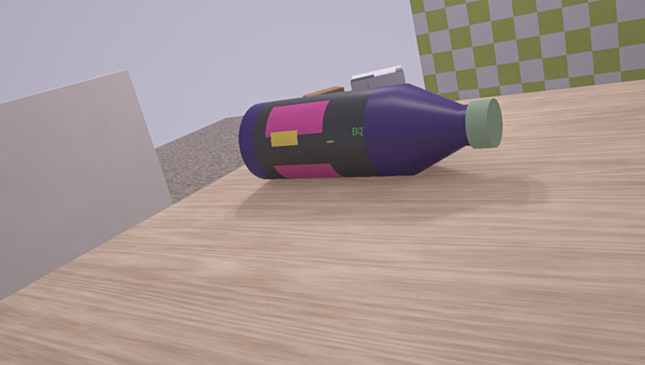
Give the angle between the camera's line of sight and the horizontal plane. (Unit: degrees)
17

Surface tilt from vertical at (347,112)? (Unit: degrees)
43

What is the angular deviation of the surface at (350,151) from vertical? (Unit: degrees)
6

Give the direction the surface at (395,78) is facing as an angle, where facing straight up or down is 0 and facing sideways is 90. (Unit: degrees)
90

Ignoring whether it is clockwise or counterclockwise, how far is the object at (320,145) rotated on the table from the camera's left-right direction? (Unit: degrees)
33

